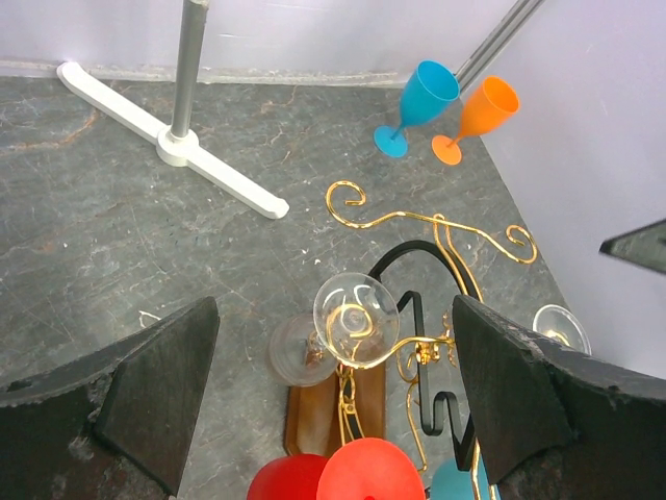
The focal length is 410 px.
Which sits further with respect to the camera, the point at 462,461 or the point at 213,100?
the point at 213,100

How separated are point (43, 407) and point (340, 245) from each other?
23.47 inches

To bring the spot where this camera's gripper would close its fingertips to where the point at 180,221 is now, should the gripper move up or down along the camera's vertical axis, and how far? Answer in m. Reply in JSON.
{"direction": "up", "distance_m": 0.058}

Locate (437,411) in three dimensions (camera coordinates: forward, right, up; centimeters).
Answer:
(35.2, 8.5, -14.2)

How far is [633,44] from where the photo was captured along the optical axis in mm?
684

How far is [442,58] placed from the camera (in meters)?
0.89

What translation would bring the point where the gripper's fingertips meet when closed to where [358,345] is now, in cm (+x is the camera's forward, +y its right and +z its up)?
(14.6, 1.6, -5.1)

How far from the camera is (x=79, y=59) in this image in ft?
1.89

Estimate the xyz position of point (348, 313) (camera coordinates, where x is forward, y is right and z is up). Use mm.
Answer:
(303, 6, -47)

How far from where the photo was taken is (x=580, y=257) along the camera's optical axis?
0.82 m

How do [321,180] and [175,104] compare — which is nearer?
[175,104]

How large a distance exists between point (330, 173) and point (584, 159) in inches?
19.71

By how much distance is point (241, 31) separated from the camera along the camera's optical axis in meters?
0.62

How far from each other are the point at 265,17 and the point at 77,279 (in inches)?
18.15

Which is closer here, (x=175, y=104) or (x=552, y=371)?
(x=552, y=371)

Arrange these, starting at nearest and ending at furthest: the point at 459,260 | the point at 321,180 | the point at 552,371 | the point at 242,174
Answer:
1. the point at 552,371
2. the point at 459,260
3. the point at 242,174
4. the point at 321,180

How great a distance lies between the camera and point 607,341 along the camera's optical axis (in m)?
0.81

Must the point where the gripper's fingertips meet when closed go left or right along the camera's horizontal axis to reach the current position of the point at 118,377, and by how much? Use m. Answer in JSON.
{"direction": "left", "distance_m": 0.042}

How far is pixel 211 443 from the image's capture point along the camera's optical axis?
470mm

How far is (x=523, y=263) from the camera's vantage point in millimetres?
807

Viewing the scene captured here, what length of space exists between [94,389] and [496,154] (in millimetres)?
971

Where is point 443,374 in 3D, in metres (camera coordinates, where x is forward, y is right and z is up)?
(0.632, 0.163, -0.195)

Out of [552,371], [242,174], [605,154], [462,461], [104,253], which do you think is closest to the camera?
[552,371]

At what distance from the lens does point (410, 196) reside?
76.0 cm

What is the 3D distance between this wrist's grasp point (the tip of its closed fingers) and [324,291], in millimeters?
146

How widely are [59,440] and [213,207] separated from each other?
1.817 ft

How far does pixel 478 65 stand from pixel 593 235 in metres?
0.46
